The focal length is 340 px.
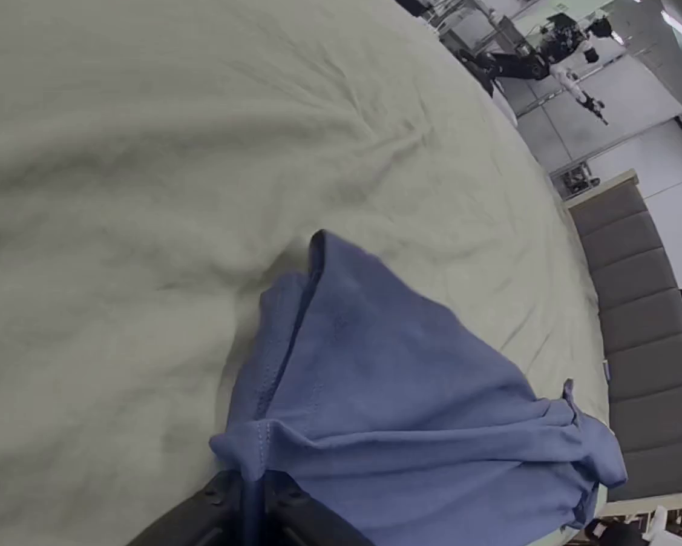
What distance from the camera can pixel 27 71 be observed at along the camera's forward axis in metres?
0.099

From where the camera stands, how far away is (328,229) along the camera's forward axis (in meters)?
0.186

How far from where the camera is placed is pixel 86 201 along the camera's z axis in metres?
0.104

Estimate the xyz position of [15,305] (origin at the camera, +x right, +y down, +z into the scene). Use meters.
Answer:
(-0.103, 0.007, 0.075)

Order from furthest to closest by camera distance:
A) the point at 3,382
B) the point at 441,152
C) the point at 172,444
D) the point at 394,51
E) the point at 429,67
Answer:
the point at 429,67 → the point at 394,51 → the point at 441,152 → the point at 172,444 → the point at 3,382

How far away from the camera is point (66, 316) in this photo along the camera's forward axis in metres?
0.087

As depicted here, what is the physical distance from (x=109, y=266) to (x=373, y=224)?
0.504 ft

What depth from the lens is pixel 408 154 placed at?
0.295 metres

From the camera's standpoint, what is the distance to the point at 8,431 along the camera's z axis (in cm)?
6.0

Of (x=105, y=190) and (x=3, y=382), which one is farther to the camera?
(x=105, y=190)

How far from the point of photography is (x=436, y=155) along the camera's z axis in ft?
1.126

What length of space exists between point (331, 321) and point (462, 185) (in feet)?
0.933

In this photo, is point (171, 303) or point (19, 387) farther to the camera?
point (171, 303)

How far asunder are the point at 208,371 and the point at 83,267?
0.198ft

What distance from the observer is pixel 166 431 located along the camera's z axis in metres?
0.097

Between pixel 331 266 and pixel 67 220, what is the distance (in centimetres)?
11.1

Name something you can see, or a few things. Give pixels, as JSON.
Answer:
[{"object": "shirt", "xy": [399, 395]}]

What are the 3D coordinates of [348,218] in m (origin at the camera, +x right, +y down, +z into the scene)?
(0.005, -0.031, 0.200)
